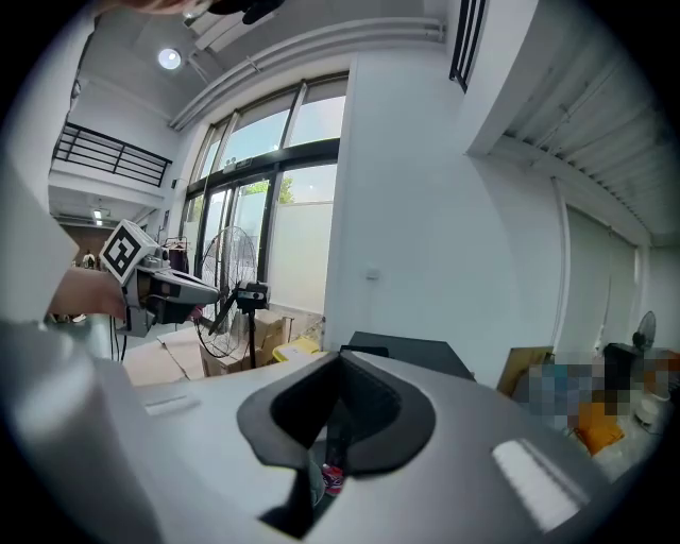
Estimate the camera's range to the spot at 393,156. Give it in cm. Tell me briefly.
Approximately 113.4 cm.
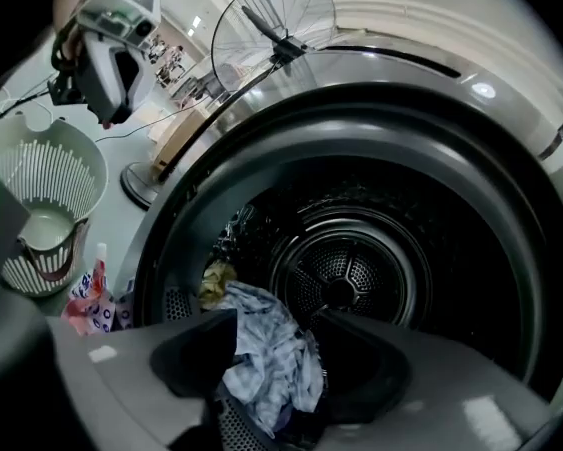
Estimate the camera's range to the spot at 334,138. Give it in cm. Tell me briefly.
Approximately 9.6 cm.
